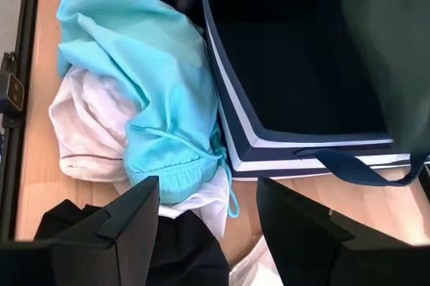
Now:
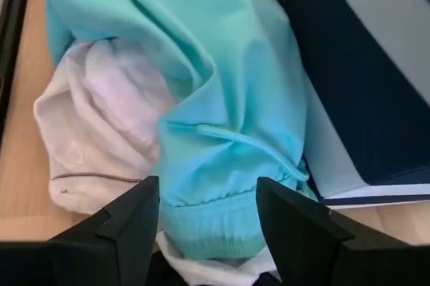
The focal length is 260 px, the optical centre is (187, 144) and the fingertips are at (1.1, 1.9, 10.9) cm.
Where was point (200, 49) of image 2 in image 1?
[144, 89]
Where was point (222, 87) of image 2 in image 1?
[157, 108]
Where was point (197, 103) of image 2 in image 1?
[144, 116]
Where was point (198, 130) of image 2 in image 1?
[146, 131]
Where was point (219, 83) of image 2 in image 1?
[155, 106]
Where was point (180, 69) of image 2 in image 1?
[134, 97]
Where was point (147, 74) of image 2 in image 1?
[122, 94]
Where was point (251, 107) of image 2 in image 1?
[175, 118]
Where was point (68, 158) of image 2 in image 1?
[72, 144]
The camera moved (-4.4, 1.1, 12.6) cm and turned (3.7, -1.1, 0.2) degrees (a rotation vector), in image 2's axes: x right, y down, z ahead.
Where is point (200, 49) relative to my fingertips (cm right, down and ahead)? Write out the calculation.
Same point in image 1: (144, 89)
Lens distortion: small
Without the rotation = (144, 89) rotated by (-3.7, 1.1, -0.2) degrees = (149, 107)
Disparity in y = 107 - 49 = 58 px
Pixels from centre = 107 - 144 = -37 px
Depth = (focal length · move down - pixels from centre · move ahead) / disparity = (260 · 1.1 - (-37) · 12.6) / 58 = (286 - (-466.2)) / 58 = 752.2 / 58 = 13.0 cm
Right of the camera = (x - centre x) · depth / focal length = (200 - 187) · 13.0 / 260 = 0.7 cm
Down from the camera = (y - centre y) · depth / focal length = (49 - 144) · 13.0 / 260 = -4.8 cm
Offset = (right, down, depth) - fingertips = (0.7, -4.8, 13.0) - (1.1, 1.9, 10.9) = (-0.4, -6.7, 2.1) cm
Would the fingertips close on that exact spot? no
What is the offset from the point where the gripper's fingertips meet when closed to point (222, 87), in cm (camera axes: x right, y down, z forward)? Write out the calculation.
Same point in image 1: (157, 108)
Lens distortion: small
Without the rotation = (157, 108) rotated by (-3.7, 1.1, -0.2) degrees = (162, 125)
Disparity in x = 162 - 222 = -60 px
Pixels from centre = 162 - 187 = -25 px
Depth = (focal length · move right - pixels from centre · move ahead) / disparity = (260 · (-4.4) - (-25) · 12.6) / (-60) = (-1144 - (-315)) / (-60) = -829 / (-60) = 13.8 cm
Right of the camera = (x - centre x) · depth / focal length = (222 - 187) · 13.8 / 260 = 1.9 cm
Down from the camera = (y - centre y) · depth / focal length = (87 - 144) · 13.8 / 260 = -3.0 cm
Offset = (right, down, depth) - fingertips = (1.9, -3.0, 13.8) - (1.1, 1.9, 10.9) = (0.8, -4.9, 2.9) cm
Would the fingertips close on that exact spot? no
